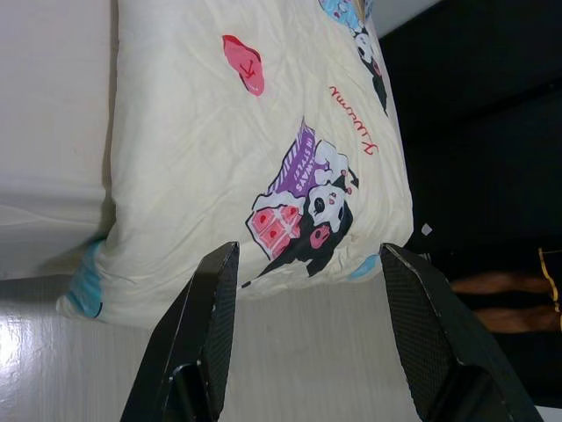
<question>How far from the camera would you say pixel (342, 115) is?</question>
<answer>Around 58.3 cm.</answer>
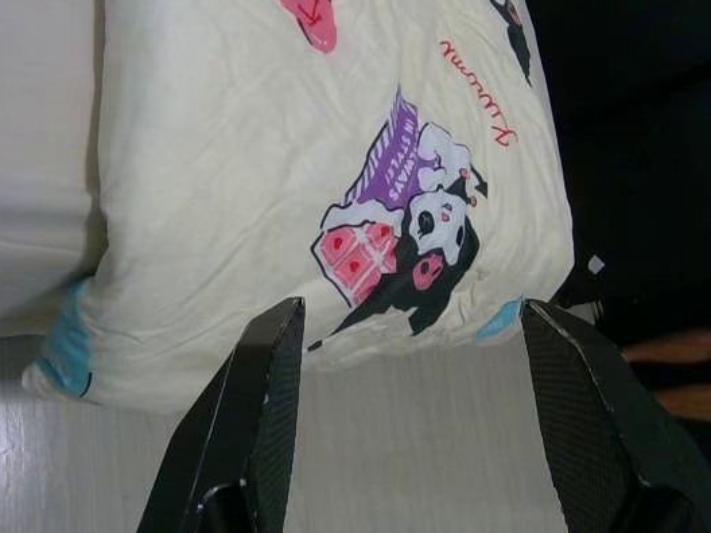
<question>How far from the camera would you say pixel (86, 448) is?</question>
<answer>Around 71.6 cm.</answer>
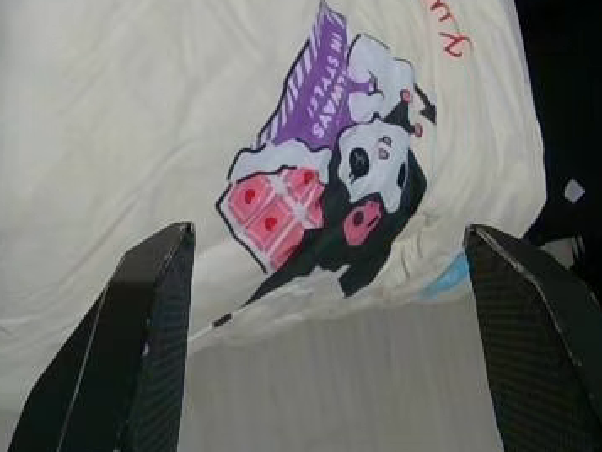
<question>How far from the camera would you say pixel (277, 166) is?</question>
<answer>Around 39.4 cm.</answer>
